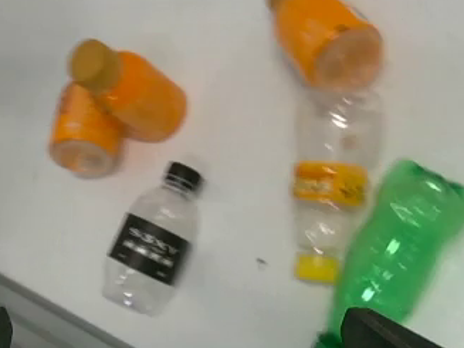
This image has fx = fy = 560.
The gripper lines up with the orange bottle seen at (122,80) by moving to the left.
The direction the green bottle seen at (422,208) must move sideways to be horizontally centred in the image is left.
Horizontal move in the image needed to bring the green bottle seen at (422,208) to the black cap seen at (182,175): left.
